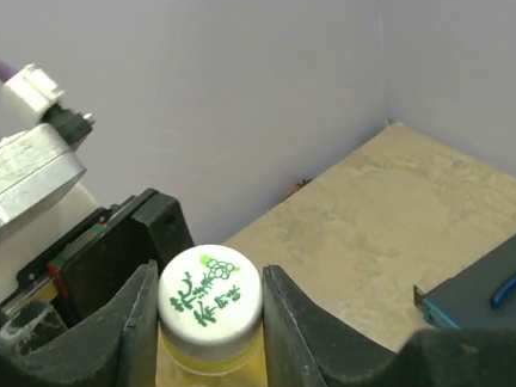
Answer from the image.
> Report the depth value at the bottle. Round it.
roughly 13 cm
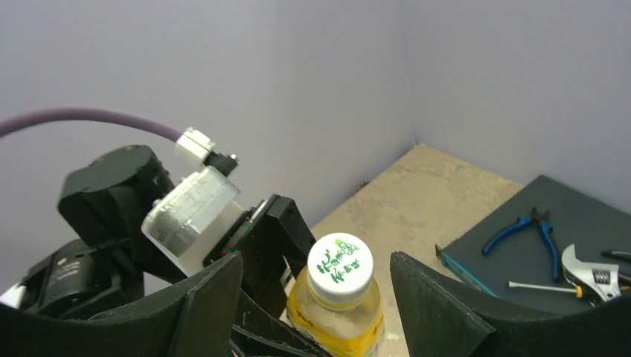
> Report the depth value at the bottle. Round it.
roughly 14 cm
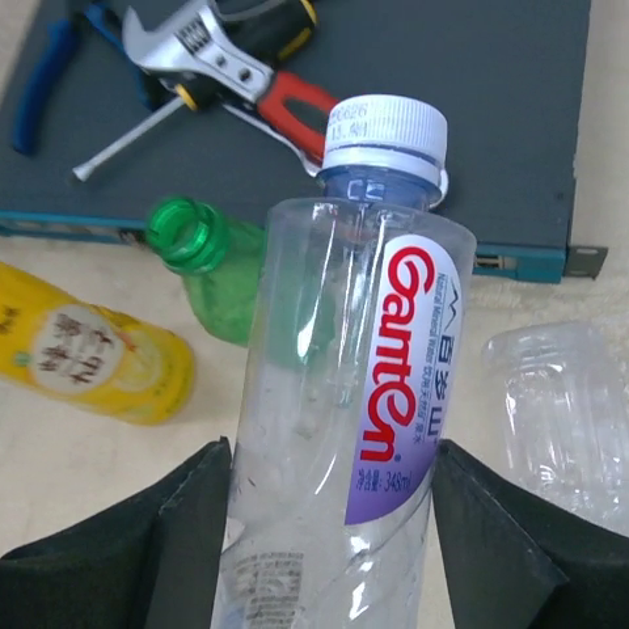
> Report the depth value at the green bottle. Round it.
roughly 23 cm
